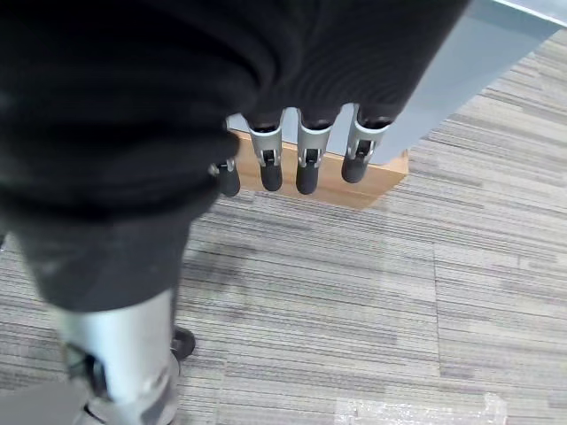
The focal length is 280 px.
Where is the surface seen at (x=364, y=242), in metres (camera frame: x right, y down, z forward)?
(0.226, 0.039, 0.656)

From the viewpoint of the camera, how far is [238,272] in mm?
572

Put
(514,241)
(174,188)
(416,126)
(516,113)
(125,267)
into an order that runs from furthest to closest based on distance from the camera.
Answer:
(516,113)
(514,241)
(416,126)
(125,267)
(174,188)

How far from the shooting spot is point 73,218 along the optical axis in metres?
0.07

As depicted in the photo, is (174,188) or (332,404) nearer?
(174,188)

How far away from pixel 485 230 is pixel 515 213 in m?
0.12

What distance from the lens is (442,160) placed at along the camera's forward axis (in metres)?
0.78

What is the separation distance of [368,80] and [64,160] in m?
0.08

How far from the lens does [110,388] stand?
0.16 m

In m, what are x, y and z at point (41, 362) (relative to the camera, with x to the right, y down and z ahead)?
(-0.382, 0.230, 0.462)

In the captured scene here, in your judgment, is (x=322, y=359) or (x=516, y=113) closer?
(x=322, y=359)

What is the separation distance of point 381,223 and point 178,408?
57.7 cm

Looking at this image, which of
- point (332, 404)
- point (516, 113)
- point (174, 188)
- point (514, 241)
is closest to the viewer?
point (174, 188)

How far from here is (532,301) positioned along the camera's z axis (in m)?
0.67

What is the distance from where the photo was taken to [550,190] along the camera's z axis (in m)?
0.81

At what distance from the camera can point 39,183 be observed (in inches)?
3.16

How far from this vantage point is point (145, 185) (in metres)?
0.06

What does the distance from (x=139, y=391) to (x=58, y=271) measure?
0.13 metres

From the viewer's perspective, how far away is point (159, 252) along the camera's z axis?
0.11 metres

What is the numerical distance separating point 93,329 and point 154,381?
0.07 m

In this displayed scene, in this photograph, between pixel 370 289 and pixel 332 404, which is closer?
pixel 332 404

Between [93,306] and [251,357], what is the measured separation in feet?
1.54

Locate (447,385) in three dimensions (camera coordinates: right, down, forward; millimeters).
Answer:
(366, 328, 564)
